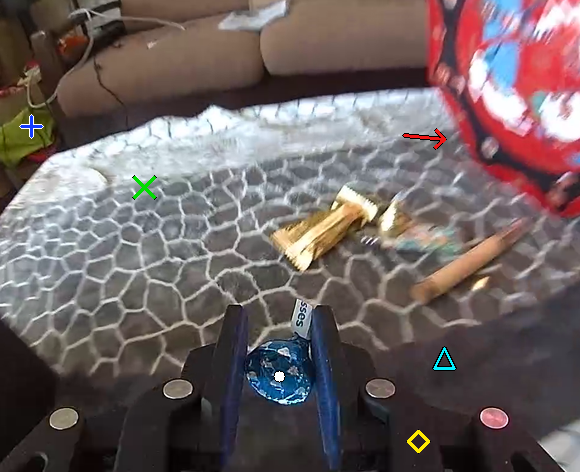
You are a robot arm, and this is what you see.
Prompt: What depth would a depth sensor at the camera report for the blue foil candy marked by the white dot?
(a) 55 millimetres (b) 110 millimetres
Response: (b) 110 millimetres

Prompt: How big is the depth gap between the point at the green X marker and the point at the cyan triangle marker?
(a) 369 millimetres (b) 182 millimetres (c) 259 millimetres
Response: (b) 182 millimetres

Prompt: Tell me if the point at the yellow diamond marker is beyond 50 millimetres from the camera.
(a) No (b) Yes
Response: (b) Yes

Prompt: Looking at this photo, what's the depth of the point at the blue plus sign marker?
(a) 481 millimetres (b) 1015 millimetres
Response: (b) 1015 millimetres

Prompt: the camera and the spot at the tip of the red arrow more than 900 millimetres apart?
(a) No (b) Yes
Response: (a) No

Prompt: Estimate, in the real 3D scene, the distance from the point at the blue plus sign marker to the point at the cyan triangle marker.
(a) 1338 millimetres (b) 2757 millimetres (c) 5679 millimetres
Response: (a) 1338 millimetres

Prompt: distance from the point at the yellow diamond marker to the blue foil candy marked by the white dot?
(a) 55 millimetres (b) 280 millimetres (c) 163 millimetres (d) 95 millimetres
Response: (a) 55 millimetres

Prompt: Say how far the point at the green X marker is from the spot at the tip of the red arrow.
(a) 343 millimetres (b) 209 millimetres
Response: (a) 343 millimetres

